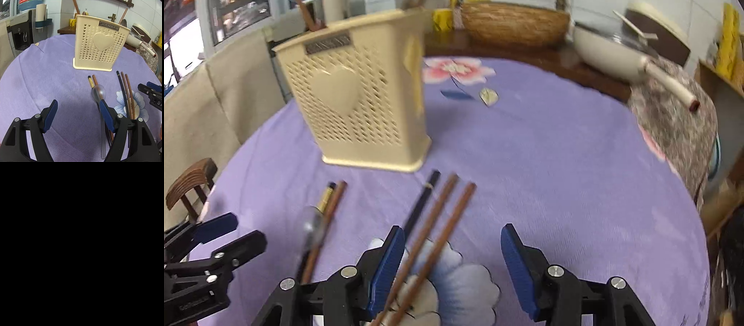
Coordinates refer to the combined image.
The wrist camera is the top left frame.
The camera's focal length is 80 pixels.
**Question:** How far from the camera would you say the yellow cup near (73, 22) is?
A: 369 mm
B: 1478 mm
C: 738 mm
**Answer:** C

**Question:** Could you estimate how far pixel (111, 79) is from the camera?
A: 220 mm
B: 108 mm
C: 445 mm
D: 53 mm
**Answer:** A

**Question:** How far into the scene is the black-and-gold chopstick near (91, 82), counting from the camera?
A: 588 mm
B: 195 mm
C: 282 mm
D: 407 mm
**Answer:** B

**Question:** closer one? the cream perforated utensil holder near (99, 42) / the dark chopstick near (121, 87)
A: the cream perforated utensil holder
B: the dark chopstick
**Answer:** A

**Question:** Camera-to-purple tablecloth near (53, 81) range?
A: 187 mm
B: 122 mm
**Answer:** A

